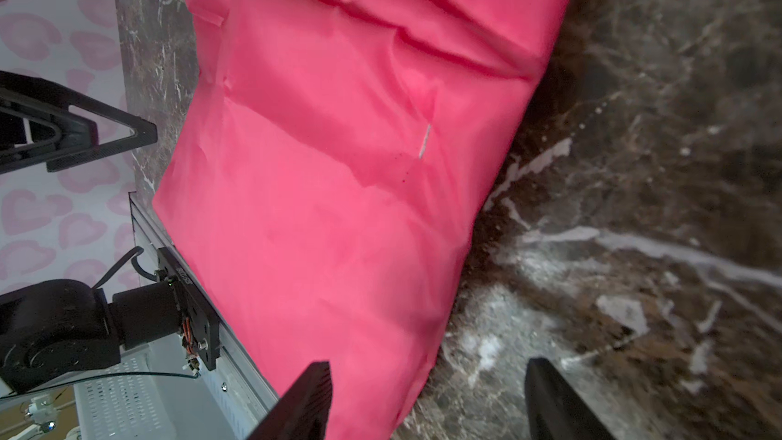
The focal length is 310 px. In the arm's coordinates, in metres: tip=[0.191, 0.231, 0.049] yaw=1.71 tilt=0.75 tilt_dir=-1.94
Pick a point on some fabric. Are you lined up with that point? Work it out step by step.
Fabric: at (377, 37)
Going straight down, the gripper lands at: (487, 326)
Error right in the image ≈ -0.022 m
Error up in the image ≈ 0.098 m
Image right, in the arm's axes = (cos(yaw), sin(yaw)) = (cos(1.71), sin(1.71)) = (-0.139, 0.990)
Image up, in the arm's axes = (-sin(yaw), cos(yaw)) = (-0.990, -0.139)
Move = error right * image right + error up * image up = -0.022 * (-0.139, 0.990) + 0.098 * (-0.990, -0.139) = (-0.094, -0.035) m
Target = tip + move = (0.191, 0.231) + (-0.094, -0.035) = (0.097, 0.196) m
Length of the move = sqrt((-0.094)^2 + (-0.035)^2) = 0.100 m
Lined up (within 0.02 m)? 0.100 >= 0.02, so no
